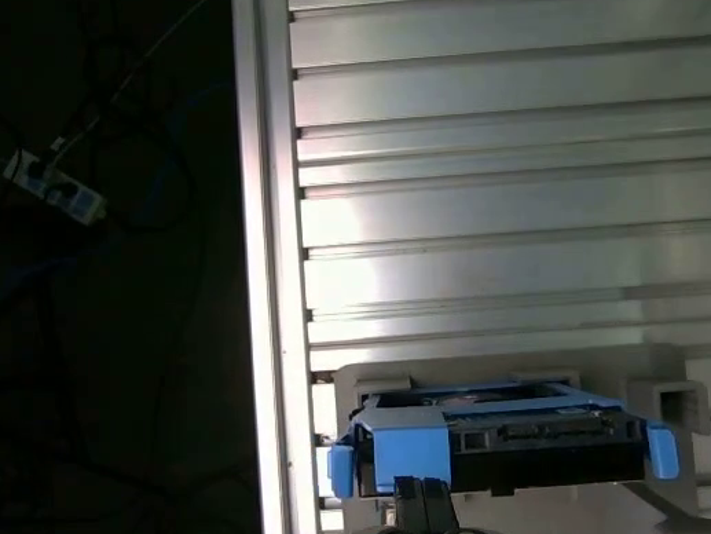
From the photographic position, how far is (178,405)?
118.5 centimetres

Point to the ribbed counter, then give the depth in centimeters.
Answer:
(523, 164), 34.8 centimeters

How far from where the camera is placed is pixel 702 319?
1.080ft

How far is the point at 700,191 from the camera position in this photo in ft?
1.105

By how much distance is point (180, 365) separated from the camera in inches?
46.97

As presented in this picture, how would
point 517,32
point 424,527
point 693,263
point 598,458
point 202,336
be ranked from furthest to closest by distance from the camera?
point 202,336 > point 517,32 > point 693,263 > point 598,458 > point 424,527

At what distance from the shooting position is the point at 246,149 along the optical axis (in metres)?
0.363

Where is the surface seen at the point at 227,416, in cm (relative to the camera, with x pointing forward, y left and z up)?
(117.5, 27.6, -32.3)

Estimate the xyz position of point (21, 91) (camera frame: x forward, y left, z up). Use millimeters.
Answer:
(1267, 746, 391)

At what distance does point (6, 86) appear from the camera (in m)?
1.270

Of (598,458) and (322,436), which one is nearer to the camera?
(598,458)

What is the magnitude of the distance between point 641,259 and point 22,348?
1274mm

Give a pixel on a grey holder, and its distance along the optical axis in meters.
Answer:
(674, 403), 0.305 meters

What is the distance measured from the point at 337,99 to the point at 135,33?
111.5 cm

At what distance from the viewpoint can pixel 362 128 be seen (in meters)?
0.360

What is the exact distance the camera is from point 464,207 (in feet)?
1.145

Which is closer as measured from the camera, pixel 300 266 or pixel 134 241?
pixel 300 266

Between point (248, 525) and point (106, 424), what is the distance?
0.377m

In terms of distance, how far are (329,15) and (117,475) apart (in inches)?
44.66
